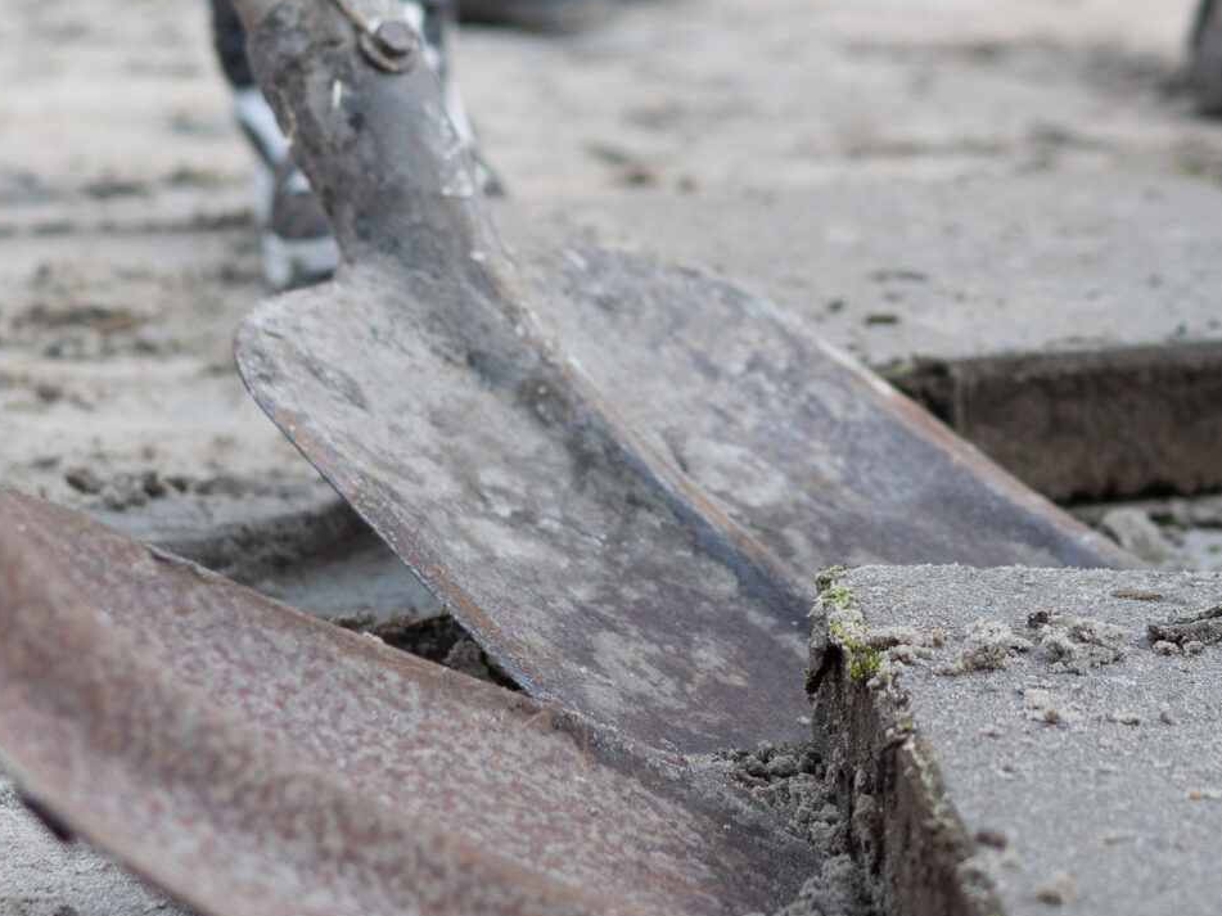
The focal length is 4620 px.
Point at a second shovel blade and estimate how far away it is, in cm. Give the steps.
Pixel: (628, 473)
Endpoints: (240, 361), (1128, 559)
Size in the image = √((1128 - 240)² + (559 - 361)²) = 910 px
Real size ≈ 24.9 cm
Depth = focal length × real size / size in the image = 4620 × 24.9 / 910 = 126.4 cm
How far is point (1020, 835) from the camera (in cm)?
103.1
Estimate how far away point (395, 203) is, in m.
1.333
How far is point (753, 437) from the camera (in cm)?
132.8
